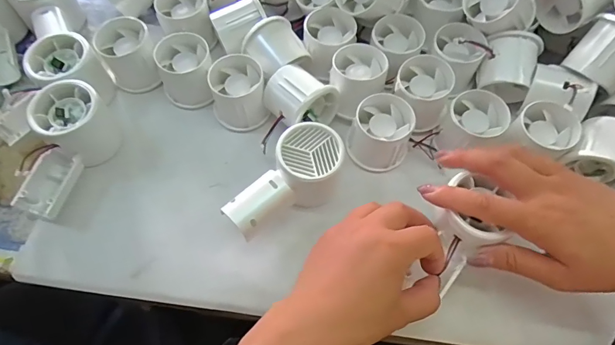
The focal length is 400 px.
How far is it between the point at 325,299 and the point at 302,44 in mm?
247

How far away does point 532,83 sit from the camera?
370 millimetres

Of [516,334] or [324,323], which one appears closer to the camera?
[324,323]

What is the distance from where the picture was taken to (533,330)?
325 mm

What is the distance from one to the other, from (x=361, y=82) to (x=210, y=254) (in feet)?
0.67

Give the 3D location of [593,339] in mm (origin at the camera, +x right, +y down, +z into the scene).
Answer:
(225, 132, 312)

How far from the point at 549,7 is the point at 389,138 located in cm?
21.1

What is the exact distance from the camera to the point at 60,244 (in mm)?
344

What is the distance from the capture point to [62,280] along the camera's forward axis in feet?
1.08

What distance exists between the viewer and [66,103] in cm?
35.6

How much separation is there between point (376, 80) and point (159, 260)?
250 millimetres

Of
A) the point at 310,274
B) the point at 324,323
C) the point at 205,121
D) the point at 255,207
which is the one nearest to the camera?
the point at 324,323

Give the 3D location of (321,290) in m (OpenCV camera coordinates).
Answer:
(0.009, 0.075, 0.251)

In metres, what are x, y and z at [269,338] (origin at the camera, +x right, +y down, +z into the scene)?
(-0.023, 0.100, 0.240)

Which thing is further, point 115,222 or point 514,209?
point 115,222

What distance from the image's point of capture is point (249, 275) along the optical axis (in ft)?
1.10

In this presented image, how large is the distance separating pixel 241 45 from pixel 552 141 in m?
0.30

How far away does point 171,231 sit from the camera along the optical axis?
0.35 m

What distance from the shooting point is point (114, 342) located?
0.67m

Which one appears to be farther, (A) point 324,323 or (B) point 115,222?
(B) point 115,222

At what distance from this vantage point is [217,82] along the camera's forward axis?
38.0 cm

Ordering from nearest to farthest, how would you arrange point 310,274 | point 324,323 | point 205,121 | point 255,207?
point 324,323 < point 310,274 < point 255,207 < point 205,121

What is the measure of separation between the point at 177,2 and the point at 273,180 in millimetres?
234
